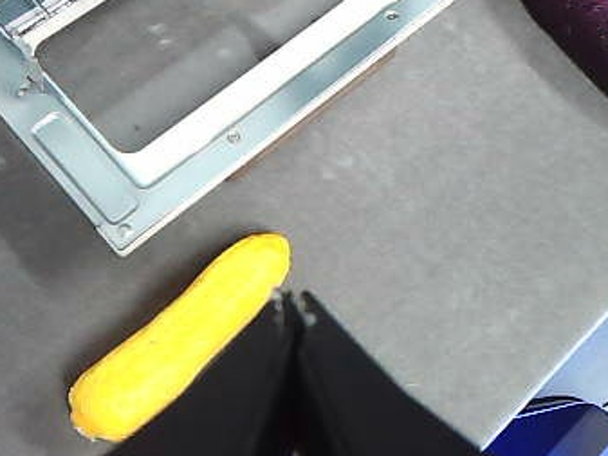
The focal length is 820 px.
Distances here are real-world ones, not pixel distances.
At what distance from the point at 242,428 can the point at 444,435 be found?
21mm

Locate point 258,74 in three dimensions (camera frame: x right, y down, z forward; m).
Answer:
(-0.025, -0.085, 0.448)

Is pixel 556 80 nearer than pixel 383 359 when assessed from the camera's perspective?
No

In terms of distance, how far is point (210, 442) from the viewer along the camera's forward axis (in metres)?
0.086

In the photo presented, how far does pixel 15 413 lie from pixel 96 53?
0.212 meters

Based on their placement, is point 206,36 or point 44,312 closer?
point 44,312

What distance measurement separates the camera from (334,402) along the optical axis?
0.309ft

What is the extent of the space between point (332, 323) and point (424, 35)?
16.60 inches

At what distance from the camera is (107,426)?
383 mm

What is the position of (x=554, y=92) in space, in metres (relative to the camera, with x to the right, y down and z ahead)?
(0.155, -0.084, 0.504)

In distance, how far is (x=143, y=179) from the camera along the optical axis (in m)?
0.416

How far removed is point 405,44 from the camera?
20.00 inches

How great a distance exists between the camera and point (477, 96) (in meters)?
0.499

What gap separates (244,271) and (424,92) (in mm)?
170

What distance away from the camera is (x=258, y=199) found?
466 millimetres

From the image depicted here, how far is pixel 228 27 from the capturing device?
0.503 m

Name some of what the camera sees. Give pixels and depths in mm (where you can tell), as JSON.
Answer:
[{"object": "dark purple sweet potato", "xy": [599, 27], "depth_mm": 484}, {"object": "yellow corn cob", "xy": [177, 336], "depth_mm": 397}, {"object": "lowered glass door", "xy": [226, 27]}]

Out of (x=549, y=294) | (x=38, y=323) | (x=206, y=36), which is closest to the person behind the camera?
(x=38, y=323)
